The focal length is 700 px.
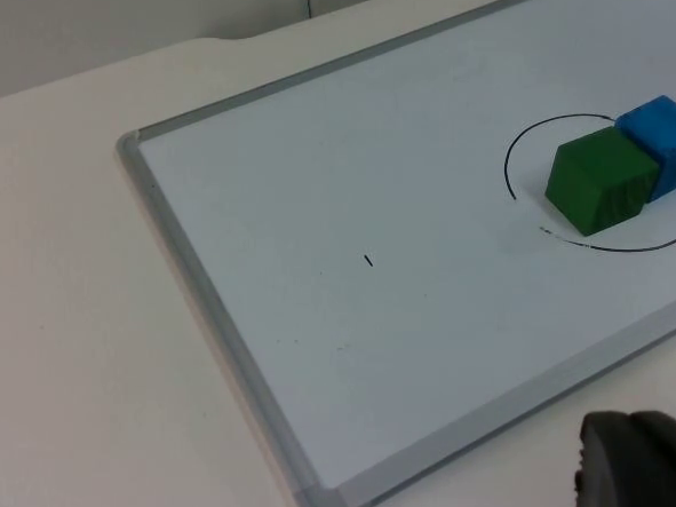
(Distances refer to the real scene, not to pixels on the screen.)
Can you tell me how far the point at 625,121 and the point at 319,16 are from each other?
0.36 meters

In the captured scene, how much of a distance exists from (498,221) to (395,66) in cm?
21.8

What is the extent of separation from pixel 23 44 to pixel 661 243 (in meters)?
0.57

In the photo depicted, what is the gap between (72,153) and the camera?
0.61 metres

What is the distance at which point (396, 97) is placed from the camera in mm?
635

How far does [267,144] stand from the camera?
60.2 centimetres

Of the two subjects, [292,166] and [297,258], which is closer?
[297,258]

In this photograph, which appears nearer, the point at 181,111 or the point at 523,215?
the point at 523,215

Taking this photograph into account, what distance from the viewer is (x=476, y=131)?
59.6 centimetres

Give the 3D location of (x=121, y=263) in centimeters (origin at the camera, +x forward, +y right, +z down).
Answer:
(52.4, -16.0, 0.8)

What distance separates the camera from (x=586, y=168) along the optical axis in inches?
18.98

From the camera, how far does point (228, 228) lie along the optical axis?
0.54m

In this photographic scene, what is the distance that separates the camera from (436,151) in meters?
0.58

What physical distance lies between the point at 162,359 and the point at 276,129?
9.50 inches

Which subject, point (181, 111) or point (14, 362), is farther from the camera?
point (181, 111)

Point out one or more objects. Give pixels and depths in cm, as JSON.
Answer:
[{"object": "green cube", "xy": [599, 188], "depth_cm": 47.2}, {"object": "circle", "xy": [514, 167], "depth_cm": 56.2}]

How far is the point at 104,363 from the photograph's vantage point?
466 mm

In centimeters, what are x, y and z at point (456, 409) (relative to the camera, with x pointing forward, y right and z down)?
(42.3, 7.2, 9.5)
